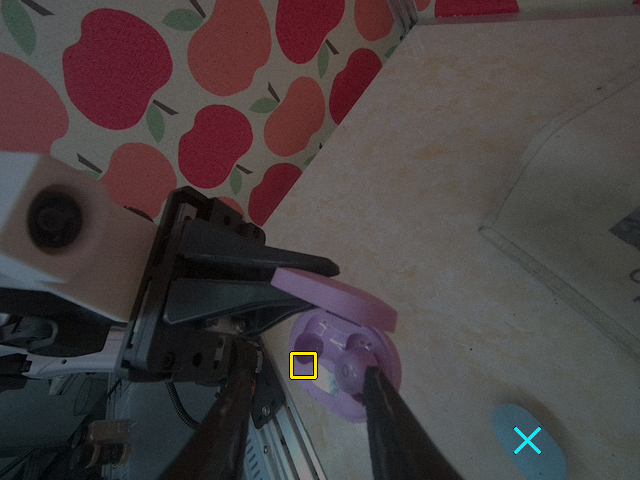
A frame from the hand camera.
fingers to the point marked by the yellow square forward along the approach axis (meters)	0.026
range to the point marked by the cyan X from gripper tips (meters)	0.288
